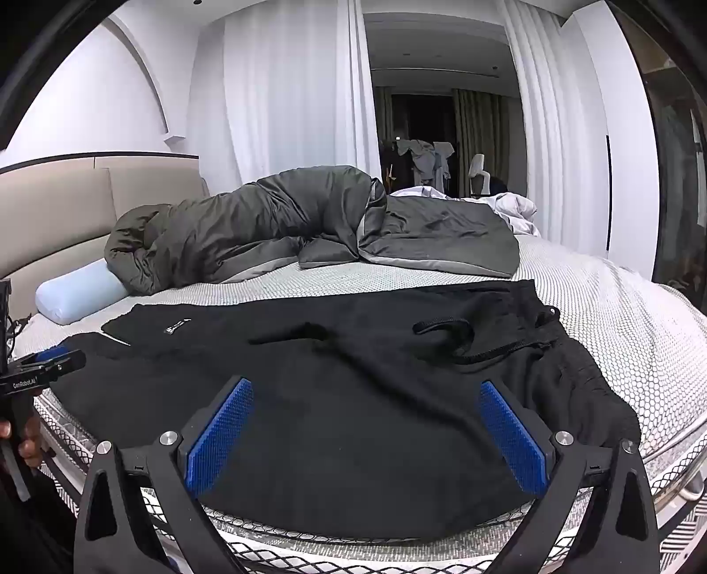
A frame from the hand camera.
Prompt: Which one is closer to the lens, point (262,445) or point (261,100), in this image?
Response: The closer one is point (262,445).

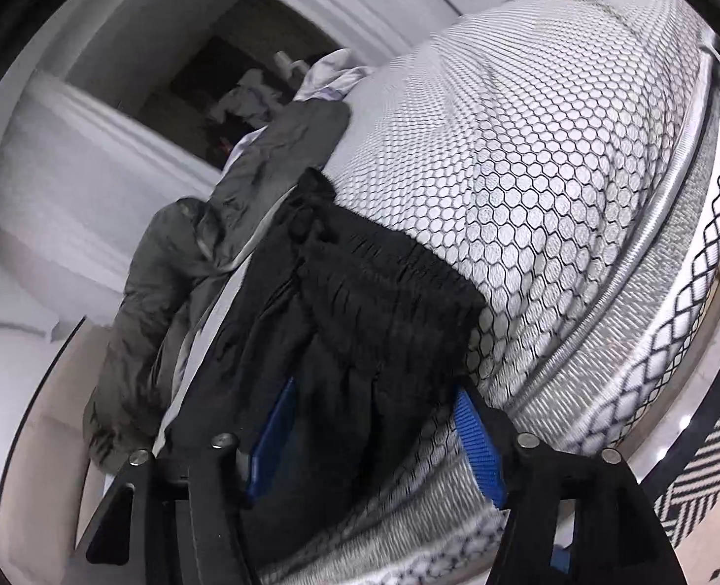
Prompt: Which one is closer to the lens, point (330,86) or point (534,223), in this image?
Response: The closer one is point (534,223).

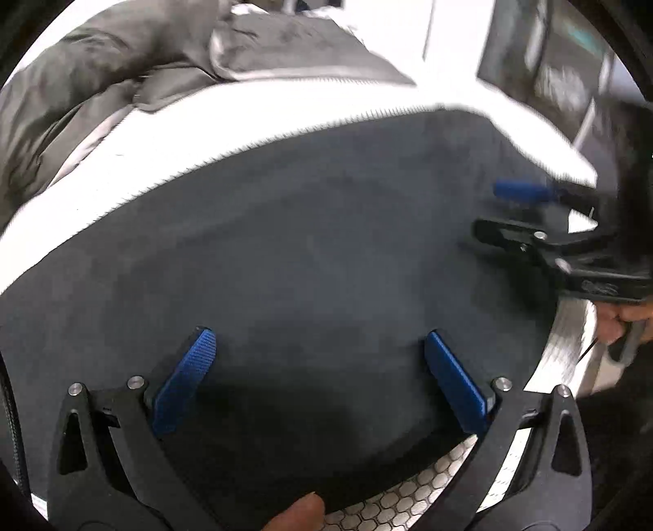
Prompt: Which one is closer to the lens, point (354,242) or point (309,436), in this image?
Response: The closer one is point (309,436).

